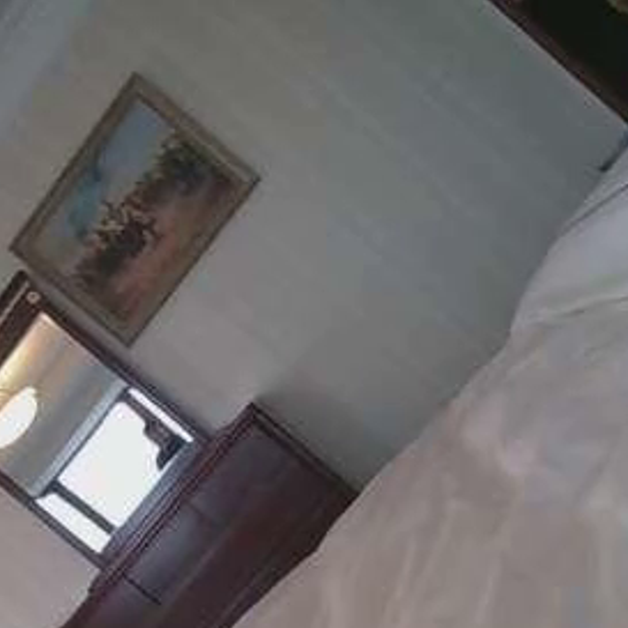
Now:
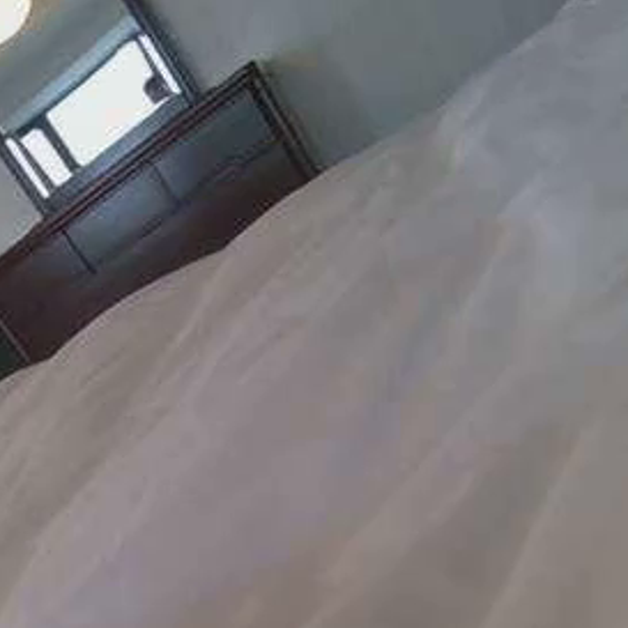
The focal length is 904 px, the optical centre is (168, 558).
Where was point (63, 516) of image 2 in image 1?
out of view
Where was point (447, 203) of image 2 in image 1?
[534, 511]
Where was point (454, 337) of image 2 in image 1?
[607, 610]
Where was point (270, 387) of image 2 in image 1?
out of view
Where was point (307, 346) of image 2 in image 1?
out of view
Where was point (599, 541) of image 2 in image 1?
out of view
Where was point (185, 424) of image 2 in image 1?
out of view
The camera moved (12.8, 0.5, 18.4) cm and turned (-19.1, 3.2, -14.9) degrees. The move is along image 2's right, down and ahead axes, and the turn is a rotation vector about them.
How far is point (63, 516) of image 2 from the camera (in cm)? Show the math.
Same point in image 1: out of view, so can't triangulate
Depth by eye ≈ 50.4 cm
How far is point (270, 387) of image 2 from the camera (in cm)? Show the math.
Same point in image 1: out of view, so can't triangulate
Depth by eye ≈ 45.0 cm
